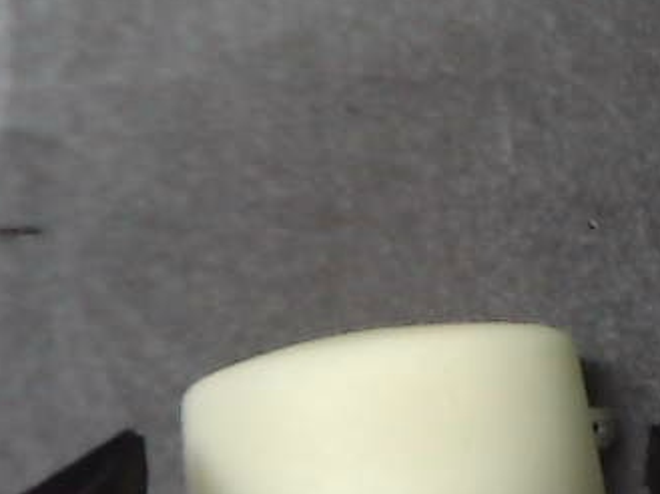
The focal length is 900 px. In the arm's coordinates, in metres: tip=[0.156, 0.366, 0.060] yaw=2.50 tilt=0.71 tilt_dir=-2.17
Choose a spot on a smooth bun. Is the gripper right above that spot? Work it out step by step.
Smooth bun: pixel (394, 462)
Where the gripper would land: (402, 459)
Error right in the picture ≈ -0.002 m
Error up in the picture ≈ -0.001 m
Picture right, in the arm's axes = (cos(yaw), sin(yaw)) = (cos(2.50), sin(2.50)) = (-0.801, 0.598)
Picture up, in the arm's axes = (-sin(yaw), cos(yaw)) = (-0.598, -0.801)
Move = error right · picture right + error up · picture up = -0.002 · (-0.801, 0.598) + (-0.001) · (-0.598, -0.801) = (0.002, 0.000) m
Goal = tip + move = (0.156, 0.366) + (0.002, 0.000) = (0.158, 0.366) m
Length of the move = √(0.002² + 0.000²) = 0.002 m
Lined up (within 0.02 m)? 0.002 < 0.02, so yes
